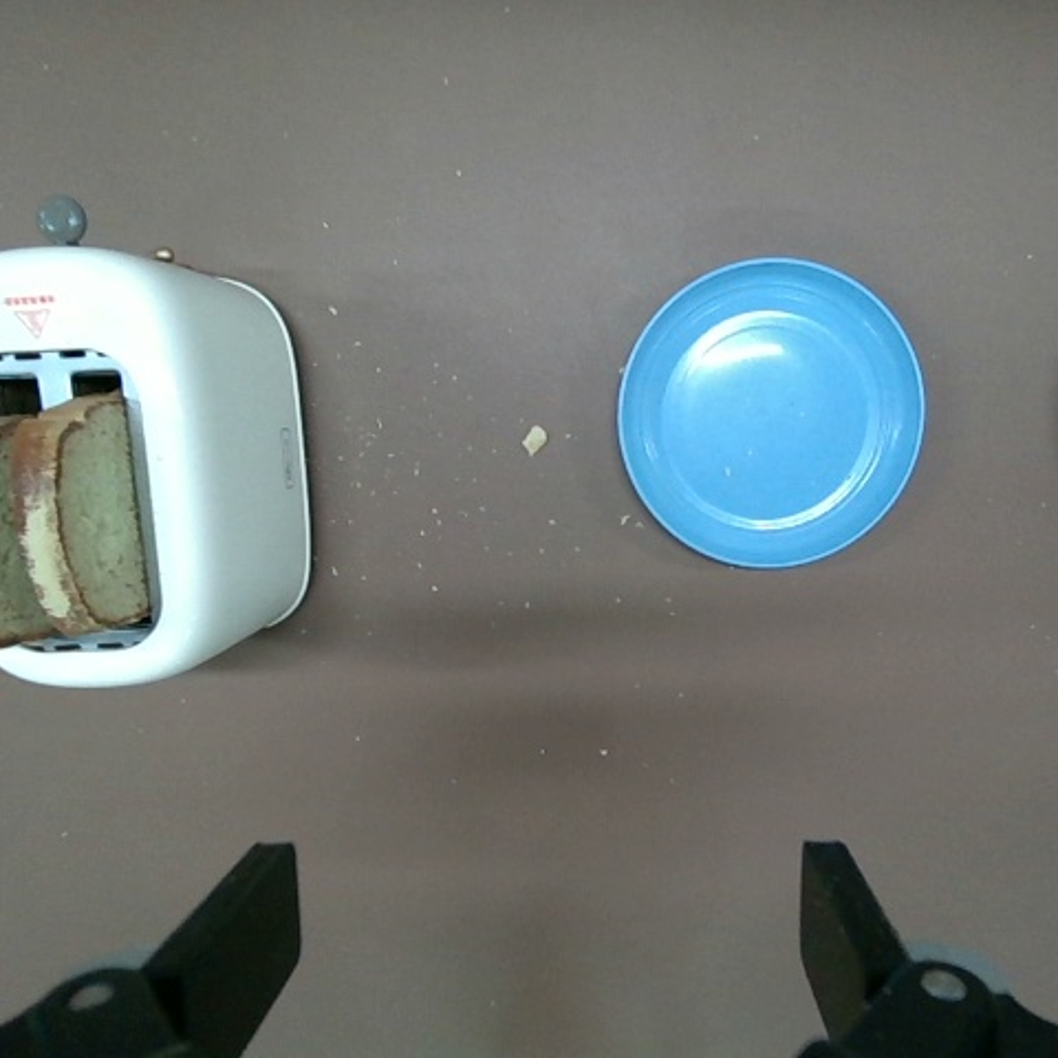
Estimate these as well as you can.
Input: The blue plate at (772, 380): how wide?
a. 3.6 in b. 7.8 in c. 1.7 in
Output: b.
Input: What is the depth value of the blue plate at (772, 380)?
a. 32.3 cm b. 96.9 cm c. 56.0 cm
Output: c.
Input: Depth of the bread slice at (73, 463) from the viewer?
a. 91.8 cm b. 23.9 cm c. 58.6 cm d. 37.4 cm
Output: d.
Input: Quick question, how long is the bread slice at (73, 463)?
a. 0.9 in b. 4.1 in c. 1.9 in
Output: b.
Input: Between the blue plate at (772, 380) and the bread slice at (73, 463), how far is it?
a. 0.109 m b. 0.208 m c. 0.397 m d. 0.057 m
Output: c.
